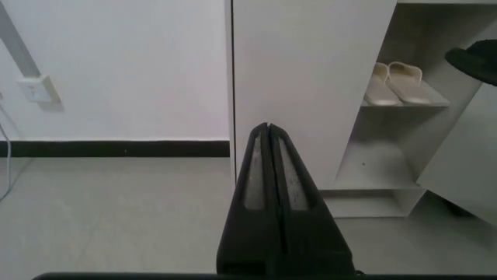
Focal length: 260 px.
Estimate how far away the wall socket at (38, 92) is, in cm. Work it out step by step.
Actual span ~ 8.0 cm
Edges: (36, 78), (40, 102)
Span in the image = sqrt((40 - 36)**2 + (102 - 78)**2) = 24 px
Depth = focal length * actual span / span in the image = 260 * 8.0 / 24 = 86.7 cm
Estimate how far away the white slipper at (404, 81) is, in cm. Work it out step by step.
Actual span ~ 9.3 cm
Edges: (387, 80), (423, 84)
Span in the image = sqrt((423 - 387)**2 + (84 - 80)**2) = 36 px
Depth = focal length * actual span / span in the image = 260 * 9.3 / 36 = 67.2 cm
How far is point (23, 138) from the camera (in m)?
0.950
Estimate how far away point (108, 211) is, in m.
0.835
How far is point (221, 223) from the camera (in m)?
0.806
